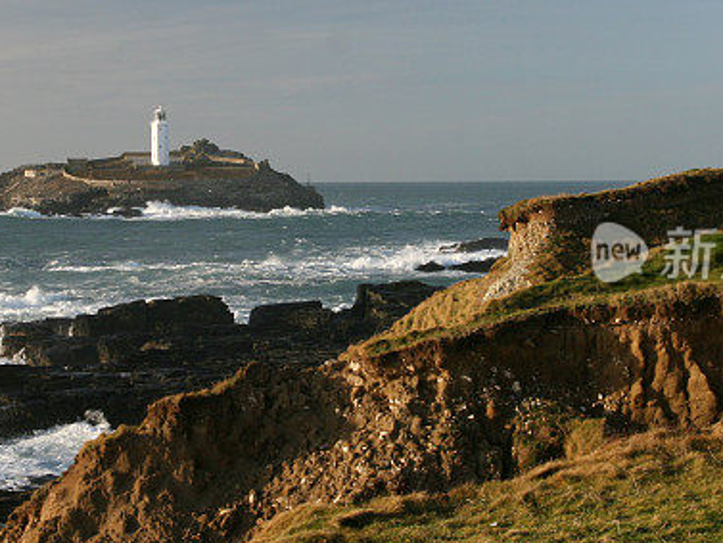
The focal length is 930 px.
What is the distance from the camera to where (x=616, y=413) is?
14.1 metres

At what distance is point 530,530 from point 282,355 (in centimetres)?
2339

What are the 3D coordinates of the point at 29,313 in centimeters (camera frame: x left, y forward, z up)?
(1709, 4649, -221)

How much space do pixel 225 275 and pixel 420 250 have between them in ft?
75.0

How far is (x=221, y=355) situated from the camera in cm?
3373

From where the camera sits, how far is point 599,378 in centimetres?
1442

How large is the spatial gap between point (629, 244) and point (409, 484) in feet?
32.6

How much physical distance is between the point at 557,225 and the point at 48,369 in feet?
62.8

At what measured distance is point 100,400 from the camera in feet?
88.3

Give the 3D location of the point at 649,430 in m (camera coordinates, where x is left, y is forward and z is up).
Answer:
(-3.96, 13.66, -2.22)

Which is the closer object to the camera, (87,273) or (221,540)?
(221,540)

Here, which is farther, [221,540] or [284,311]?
[284,311]

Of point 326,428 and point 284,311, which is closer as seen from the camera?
point 326,428

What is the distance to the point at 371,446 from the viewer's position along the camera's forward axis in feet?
44.3

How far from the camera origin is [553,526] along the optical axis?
10779 millimetres

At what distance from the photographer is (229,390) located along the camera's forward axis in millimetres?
13824

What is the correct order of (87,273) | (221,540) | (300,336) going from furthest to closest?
(87,273), (300,336), (221,540)

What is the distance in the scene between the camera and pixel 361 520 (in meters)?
11.4

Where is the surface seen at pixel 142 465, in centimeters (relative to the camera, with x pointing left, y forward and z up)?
(314, 1317, -279)

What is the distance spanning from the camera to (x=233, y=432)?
13642mm

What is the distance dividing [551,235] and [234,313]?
26.9 m

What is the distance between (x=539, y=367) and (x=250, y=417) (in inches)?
173

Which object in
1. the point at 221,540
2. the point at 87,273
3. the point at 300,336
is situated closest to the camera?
the point at 221,540
